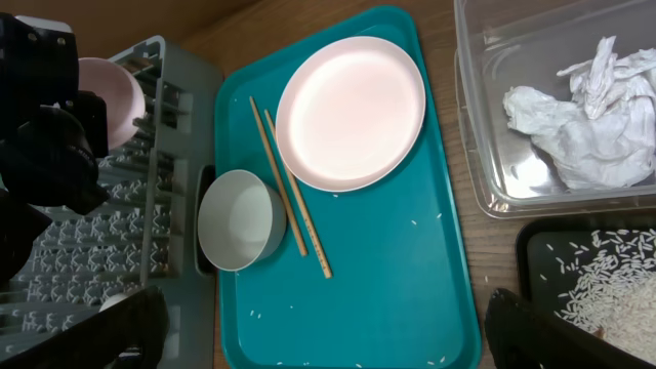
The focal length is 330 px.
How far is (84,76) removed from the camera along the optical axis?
13.45 inches

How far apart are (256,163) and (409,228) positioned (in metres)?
0.226

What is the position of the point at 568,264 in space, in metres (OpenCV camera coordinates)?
(0.205, 0.069, 0.278)

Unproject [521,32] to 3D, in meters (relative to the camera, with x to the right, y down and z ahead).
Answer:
(0.193, -0.148, 0.323)

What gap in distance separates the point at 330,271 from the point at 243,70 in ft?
1.017

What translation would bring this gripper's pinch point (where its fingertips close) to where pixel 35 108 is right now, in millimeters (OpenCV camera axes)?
(-204, -88, 137)

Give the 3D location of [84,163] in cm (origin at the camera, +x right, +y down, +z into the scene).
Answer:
(-18.7, -1.5, 25.6)

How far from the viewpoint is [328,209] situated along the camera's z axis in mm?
393

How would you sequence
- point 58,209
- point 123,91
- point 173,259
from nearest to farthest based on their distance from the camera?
point 123,91 → point 173,259 → point 58,209

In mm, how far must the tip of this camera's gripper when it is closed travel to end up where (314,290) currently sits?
302

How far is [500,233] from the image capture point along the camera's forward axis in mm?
308

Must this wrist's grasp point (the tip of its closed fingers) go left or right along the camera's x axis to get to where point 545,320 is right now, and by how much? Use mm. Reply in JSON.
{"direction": "right", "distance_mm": 48}

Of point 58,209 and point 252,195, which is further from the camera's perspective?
point 58,209

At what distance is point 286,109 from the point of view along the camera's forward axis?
428 mm

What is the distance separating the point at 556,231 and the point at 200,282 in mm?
405

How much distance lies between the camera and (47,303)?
1.860 ft

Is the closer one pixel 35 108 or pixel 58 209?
pixel 35 108

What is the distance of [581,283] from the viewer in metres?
0.271

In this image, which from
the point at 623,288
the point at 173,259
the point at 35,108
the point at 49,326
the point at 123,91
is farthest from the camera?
the point at 49,326

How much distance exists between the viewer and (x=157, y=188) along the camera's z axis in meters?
0.407

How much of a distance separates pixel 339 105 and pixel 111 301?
365mm

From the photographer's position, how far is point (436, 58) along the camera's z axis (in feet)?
1.201

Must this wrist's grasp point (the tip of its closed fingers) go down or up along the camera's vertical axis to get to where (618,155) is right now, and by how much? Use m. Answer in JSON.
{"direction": "up", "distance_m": 0.056}

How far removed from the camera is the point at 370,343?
1.126ft

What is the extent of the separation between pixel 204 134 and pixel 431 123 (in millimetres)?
312

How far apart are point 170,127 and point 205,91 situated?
87 millimetres

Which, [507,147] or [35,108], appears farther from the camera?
[507,147]
